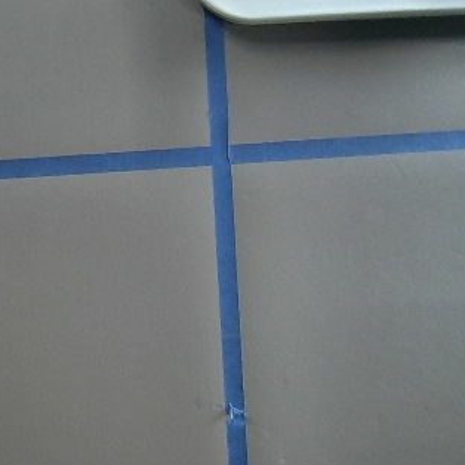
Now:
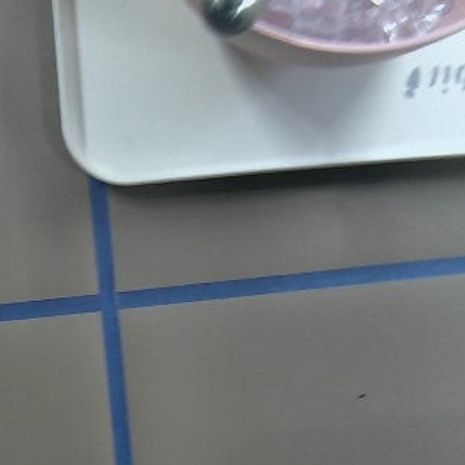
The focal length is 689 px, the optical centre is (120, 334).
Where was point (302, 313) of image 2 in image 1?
[431, 175]
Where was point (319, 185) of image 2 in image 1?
[455, 36]
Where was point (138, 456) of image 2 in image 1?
[246, 325]
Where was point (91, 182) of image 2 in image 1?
[206, 22]
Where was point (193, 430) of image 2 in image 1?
[307, 298]
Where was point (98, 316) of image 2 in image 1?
[209, 170]
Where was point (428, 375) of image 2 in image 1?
out of view
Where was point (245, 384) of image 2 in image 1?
[365, 250]
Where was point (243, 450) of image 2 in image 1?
[360, 323]
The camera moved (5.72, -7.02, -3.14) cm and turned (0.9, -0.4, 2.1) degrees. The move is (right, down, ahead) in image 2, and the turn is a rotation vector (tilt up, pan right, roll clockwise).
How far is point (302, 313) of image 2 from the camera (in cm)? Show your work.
Same point in image 1: (431, 175)
Lens distortion: small
Corrected for the turn = (431, 175) rotated by (-0.9, 0.4, -2.1) degrees = (430, 175)
Shift in y = 175 - 313 = -138 px
Pixels from centre = 175 - 334 = -159 px
Depth = (focal length × move down - pixels from centre × move ahead) / shift = (689 × (-7.02) - (-159) × (-3.14)) / (-138) = (-4836.78 - 499.26) / (-138) = -5336.04 / (-138) = 38.7 cm
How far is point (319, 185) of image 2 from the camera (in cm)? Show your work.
Same point in image 1: (455, 36)
Lens distortion: small
Corrected for the turn = (455, 36) rotated by (-0.9, 0.4, -2.1) degrees = (448, 36)
Shift in y = 36 - 185 = -149 px
Pixels from centre = 36 - 334 = -298 px
Depth = (focal length × move down - pixels from centre × move ahead) / shift = (689 × (-7.02) - (-298) × (-3.14)) / (-149) = (-4836.78 - 935.72) / (-149) = -5772.5 / (-149) = 38.7 cm
